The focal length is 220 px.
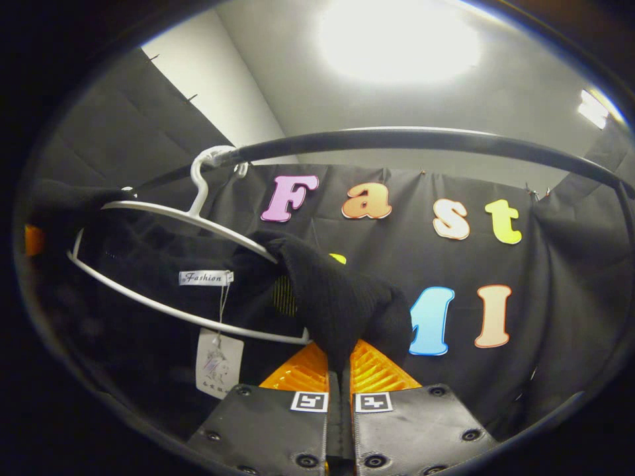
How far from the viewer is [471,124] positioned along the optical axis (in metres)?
1.42

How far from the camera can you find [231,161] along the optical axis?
179 millimetres

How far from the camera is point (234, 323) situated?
0.506 feet

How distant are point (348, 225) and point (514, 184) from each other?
2.64 meters

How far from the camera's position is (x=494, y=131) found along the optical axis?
131.9 cm

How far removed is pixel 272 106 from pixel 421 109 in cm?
171.0

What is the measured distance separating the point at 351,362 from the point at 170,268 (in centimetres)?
18.2

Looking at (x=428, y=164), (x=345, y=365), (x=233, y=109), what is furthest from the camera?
(x=428, y=164)

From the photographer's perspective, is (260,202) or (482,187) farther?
(260,202)

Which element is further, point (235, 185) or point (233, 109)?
point (233, 109)

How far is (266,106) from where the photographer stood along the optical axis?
2.10 meters

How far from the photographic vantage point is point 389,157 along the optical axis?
7.601ft

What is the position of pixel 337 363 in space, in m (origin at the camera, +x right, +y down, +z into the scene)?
(0.008, 0.072, 0.088)

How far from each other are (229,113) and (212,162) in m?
2.22

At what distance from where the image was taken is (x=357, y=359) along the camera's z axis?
93 millimetres

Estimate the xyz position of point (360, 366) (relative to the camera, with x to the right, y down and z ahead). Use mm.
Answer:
(20, 73, 86)

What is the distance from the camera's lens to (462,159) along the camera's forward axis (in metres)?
1.89
